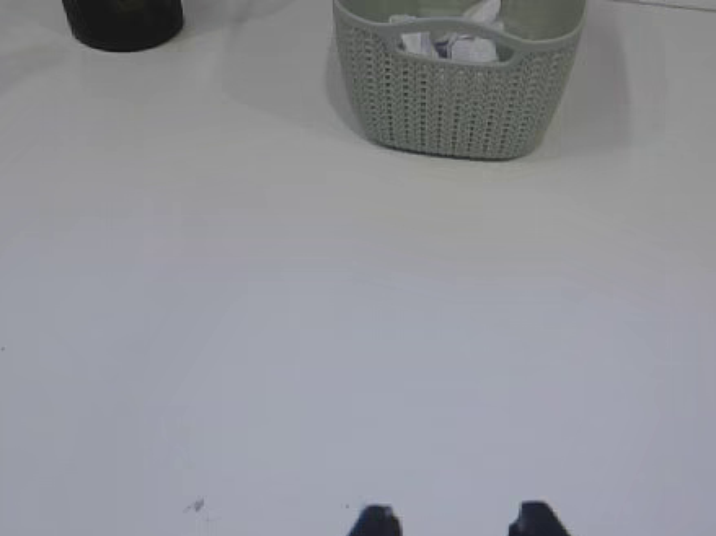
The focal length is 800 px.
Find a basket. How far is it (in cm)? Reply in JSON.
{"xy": [418, 105], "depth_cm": 48.3}
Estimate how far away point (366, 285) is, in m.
0.447
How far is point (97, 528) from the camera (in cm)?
34.6
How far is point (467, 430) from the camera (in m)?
0.391
